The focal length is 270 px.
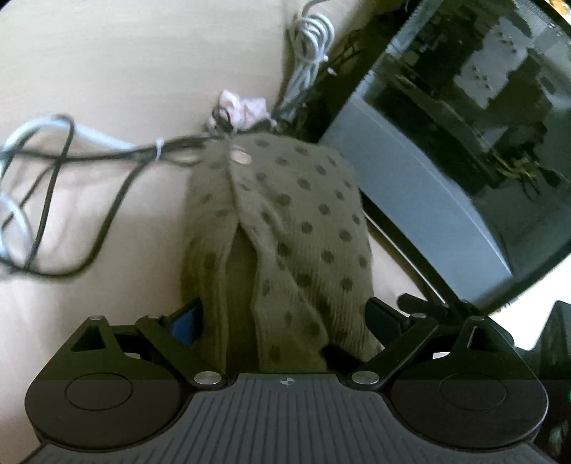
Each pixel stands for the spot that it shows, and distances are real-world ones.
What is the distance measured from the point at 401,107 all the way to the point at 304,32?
0.161 m

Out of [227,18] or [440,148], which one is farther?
[440,148]

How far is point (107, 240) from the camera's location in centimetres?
14.8

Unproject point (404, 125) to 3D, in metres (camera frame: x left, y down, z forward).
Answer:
(-0.159, -0.144, 0.307)

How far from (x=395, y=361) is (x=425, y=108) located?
34.3 cm

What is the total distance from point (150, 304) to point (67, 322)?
0.055 meters

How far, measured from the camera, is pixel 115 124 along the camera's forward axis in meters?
0.176

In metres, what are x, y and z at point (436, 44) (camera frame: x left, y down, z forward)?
(-0.197, -0.248, 0.237)

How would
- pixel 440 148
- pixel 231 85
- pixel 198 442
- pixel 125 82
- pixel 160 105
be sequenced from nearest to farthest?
pixel 198 442 < pixel 125 82 < pixel 160 105 < pixel 231 85 < pixel 440 148

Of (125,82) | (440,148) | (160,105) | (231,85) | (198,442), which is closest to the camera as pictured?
(198,442)

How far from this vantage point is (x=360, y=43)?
0.292 metres

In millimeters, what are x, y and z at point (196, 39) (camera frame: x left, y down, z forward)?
(76, -166, 172)

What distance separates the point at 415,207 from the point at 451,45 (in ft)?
0.755

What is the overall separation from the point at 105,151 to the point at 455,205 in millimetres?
391

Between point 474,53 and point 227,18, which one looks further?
point 474,53

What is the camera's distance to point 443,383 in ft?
0.166

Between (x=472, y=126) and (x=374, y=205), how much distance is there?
0.591 feet

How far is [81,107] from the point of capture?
139 mm

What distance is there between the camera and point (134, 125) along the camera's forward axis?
0.641 feet

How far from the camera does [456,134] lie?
279mm

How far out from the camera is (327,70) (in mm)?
318

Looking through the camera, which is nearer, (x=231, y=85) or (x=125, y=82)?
(x=125, y=82)

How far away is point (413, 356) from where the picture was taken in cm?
6.7
